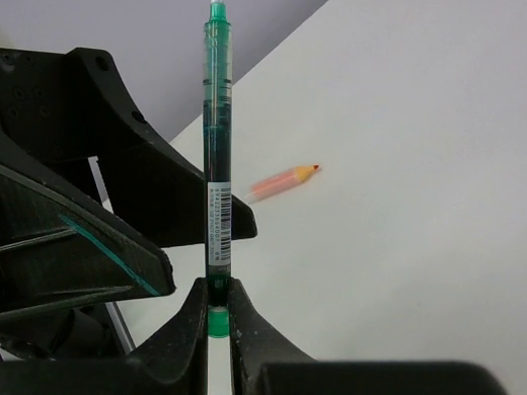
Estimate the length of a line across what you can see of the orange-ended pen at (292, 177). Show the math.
Real size ≈ 9.8 cm
Endpoints: (246, 197), (319, 166)
Size in the image = √((319 − 246)² + (197 − 166)²) = 79 px
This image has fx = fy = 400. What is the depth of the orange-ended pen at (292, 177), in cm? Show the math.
Depth = focal length × real size / size in the image = 400 × 9.8 / 79 = 49.6 cm
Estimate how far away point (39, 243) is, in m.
0.131
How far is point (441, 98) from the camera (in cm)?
45.7
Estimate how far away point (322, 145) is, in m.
0.509
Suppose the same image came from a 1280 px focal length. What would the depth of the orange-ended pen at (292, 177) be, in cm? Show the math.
Depth = focal length × real size / size in the image = 1280 × 9.8 / 79 = 158.8 cm
